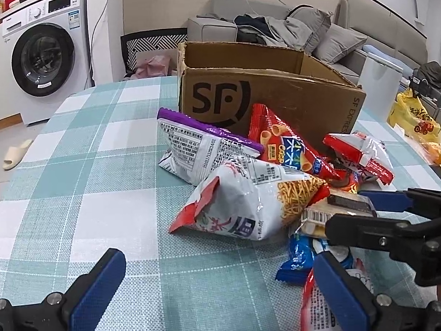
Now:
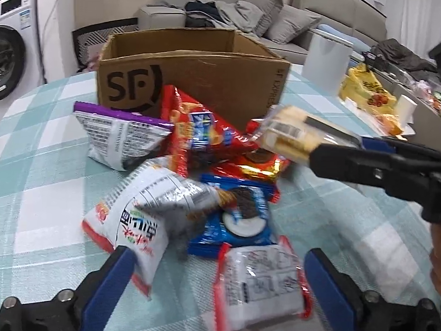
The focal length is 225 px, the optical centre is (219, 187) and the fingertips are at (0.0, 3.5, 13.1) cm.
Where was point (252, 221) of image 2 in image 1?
[337, 248]
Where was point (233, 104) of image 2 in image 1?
[312, 128]
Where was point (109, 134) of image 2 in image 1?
[198, 148]
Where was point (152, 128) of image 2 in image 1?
[243, 147]
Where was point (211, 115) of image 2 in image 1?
[301, 141]
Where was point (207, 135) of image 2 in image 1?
[298, 161]
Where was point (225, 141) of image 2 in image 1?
[314, 168]
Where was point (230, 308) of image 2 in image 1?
out of view
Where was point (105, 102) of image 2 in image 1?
[188, 113]
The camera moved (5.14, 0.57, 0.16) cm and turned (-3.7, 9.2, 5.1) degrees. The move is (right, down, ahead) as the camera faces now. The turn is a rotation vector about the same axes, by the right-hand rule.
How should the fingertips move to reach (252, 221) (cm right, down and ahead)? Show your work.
Same point in image 1: (337, 248)
Lens distortion: too large to triangulate
Estimated depth ≈ 18.6 cm
Right of the camera = (x - centre x) × depth / focal length = (252 - 219) × 18.6 / 225 = 2.7 cm
Down from the camera = (y - centre y) × depth / focal length = (221 - 187) × 18.6 / 225 = 2.8 cm
Offset = (right, down, depth) - fingertips = (2.7, 2.8, 18.6) - (0.0, 3.5, 13.1) = (2.7, -0.7, 5.5) cm
Between the fingers? no
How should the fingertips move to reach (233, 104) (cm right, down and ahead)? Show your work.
Same point in image 1: (312, 128)
Lens distortion: too large to triangulate
Estimated depth ≈ 28.7 cm
Right of the camera ≈ 1.8 cm
Down from the camera ≈ -11.1 cm
Offset = (right, down, depth) - fingertips = (1.8, -11.1, 28.7) - (0.0, 3.5, 13.1) = (1.8, -14.6, 15.6) cm
Between the fingers? no
